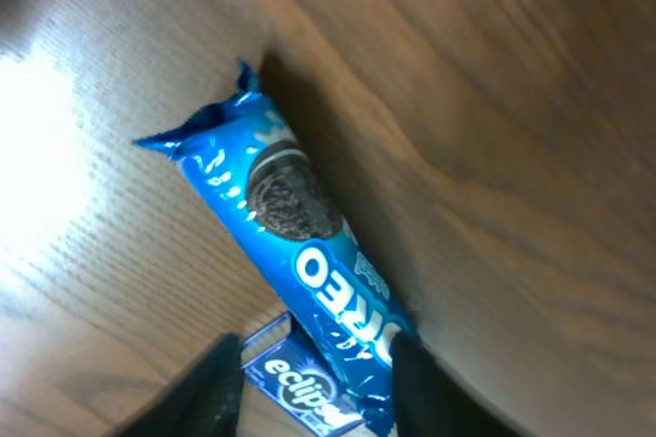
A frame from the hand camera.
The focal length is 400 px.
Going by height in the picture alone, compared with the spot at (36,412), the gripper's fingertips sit higher.
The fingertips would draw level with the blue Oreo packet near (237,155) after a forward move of 2 inches.
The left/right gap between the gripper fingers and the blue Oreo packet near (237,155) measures 1 inch to the left.
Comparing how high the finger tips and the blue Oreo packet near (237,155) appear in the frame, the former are lower.
